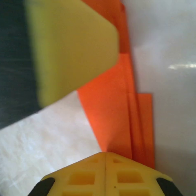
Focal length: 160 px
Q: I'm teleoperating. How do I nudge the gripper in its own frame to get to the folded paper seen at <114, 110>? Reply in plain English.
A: 0.4cm right, 2.9cm up and 0.7cm forward to get there.
